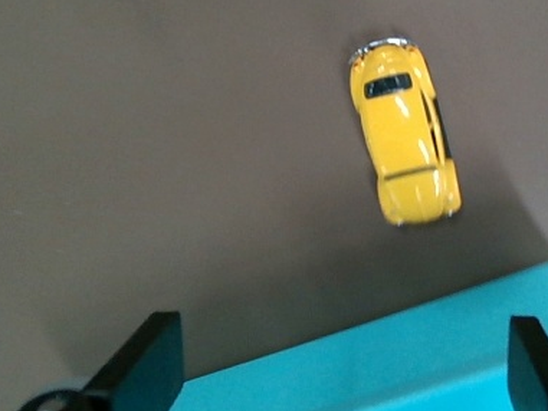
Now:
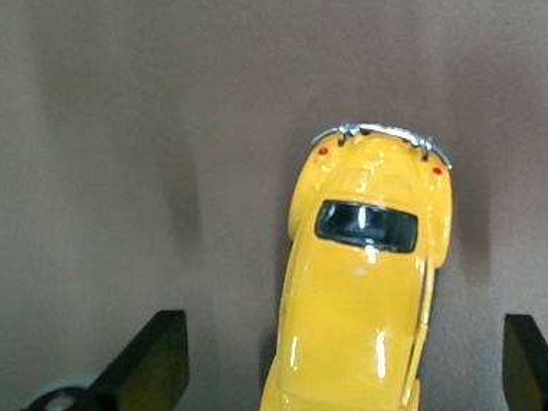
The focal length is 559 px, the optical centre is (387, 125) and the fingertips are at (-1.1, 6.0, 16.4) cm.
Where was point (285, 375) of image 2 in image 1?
[384, 176]
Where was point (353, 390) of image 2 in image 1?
[413, 165]
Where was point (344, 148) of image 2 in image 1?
[365, 59]
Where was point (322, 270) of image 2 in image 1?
[376, 117]
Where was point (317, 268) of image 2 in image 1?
[372, 116]
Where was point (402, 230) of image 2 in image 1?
[404, 85]
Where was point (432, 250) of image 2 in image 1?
[423, 87]
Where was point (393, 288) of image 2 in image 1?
[411, 113]
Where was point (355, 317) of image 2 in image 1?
[402, 132]
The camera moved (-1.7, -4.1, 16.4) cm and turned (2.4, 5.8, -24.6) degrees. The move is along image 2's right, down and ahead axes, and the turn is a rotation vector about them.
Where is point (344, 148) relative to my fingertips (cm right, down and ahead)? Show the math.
Same point in image 1: (365, 59)
Lens distortion: small
Without the rotation = (365, 59) rotated by (-2.4, -5.8, 24.6) degrees = (335, 66)
Parallax in y = 66 - 148 = -82 px
Pixels from centre = 66 - 125 = -59 px
Depth = (focal length * move down - pixels from centre * move ahead) / parallax = (559 * (-4.1) - (-59) * 16.4) / (-82) = (-2291.9 - (-967.6)) / (-82) = -1324.3 / (-82) = 16.1 cm
Right of the camera = (x - centre x) * depth / focal length = (344 - 387) * 16.1 / 559 = -1.2 cm
Down from the camera = (y - centre y) * depth / focal length = (148 - 125) * 16.1 / 559 = 0.7 cm
Offset = (right, down, depth) - fingertips = (-1.2, 0.7, 16.1) - (-1.1, 6.0, 16.4) = (-0.1, -5.3, -0.3) cm
Between the fingers? no
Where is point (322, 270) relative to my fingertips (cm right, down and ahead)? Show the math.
Same point in image 1: (376, 117)
Lens distortion: small
Without the rotation = (376, 117) rotated by (-2.4, -5.8, 24.6) degrees = (320, 124)
Parallax in y = 124 - 270 = -146 px
Pixels from centre = 124 - 125 = -1 px
Depth = (focal length * move down - pixels from centre * move ahead) / parallax = (559 * (-4.1) - (-1) * 16.4) / (-146) = (-2291.9 - (-16.4)) / (-146) = -2275.5 / (-146) = 15.6 cm
Right of the camera = (x - centre x) * depth / focal length = (322 - 387) * 15.6 / 559 = -1.8 cm
Down from the camera = (y - centre y) * depth / focal length = (270 - 125) * 15.6 / 559 = 4.0 cm
Offset = (right, down, depth) - fingertips = (-1.8, 4.0, 15.6) - (-1.1, 6.0, 16.4) = (-0.7, -2.0, -0.8) cm
Between the fingers? no
